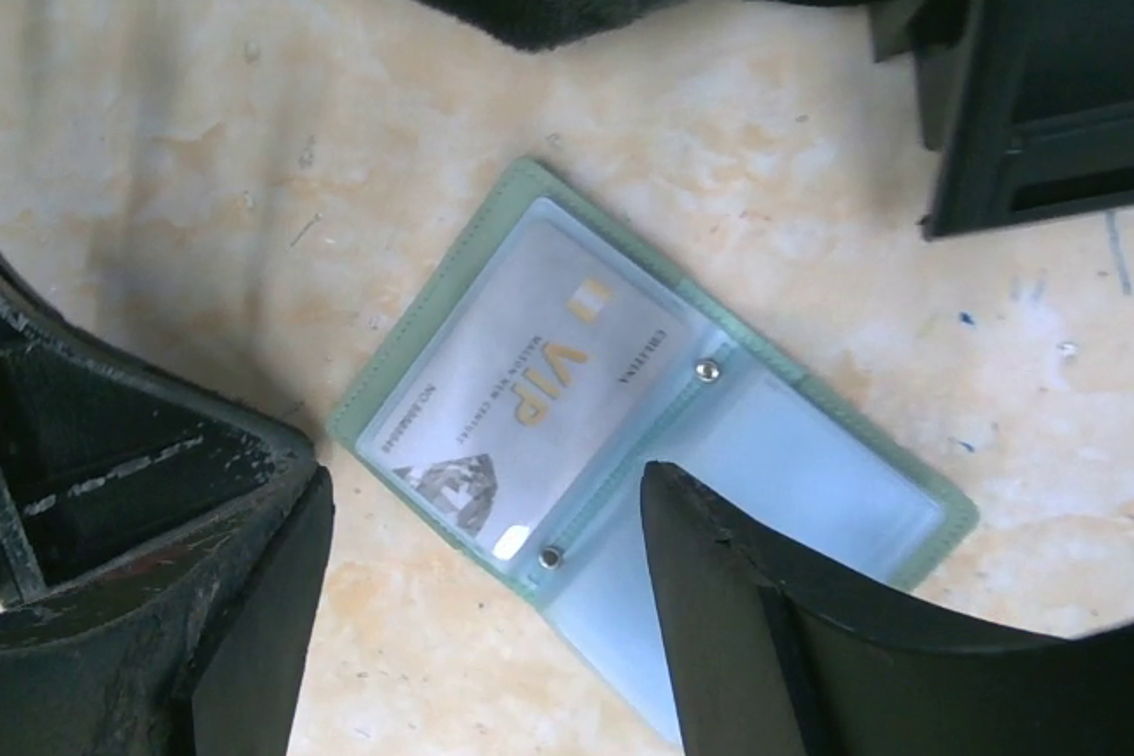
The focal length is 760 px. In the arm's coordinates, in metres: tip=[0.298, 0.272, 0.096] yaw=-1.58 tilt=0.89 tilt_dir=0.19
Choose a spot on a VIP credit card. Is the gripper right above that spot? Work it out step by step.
VIP credit card: pixel (553, 348)
Spot straight below the gripper: (551, 440)
Gap right in the image ≈ 0.001 m
Gap up in the image ≈ 0.027 m
Image right, in the arm's axes = (cos(yaw), sin(yaw)) = (cos(-1.58), sin(-1.58)) = (-0.009, -1.000)
Image up, in the arm's axes = (-sin(yaw), cos(yaw)) = (1.000, -0.009)
Move = gap right · image right + gap up · image up = 0.001 · (-0.009, -1.000) + 0.027 · (1.000, -0.009) = (0.027, -0.001) m
Goal = tip + move = (0.298, 0.272) + (0.027, -0.001) = (0.325, 0.271) m
Distance to move = √(0.027² + (-0.001)²) = 0.027 m
Lined up (within 0.02 m)? 0.027 ≥ 0.02, so no
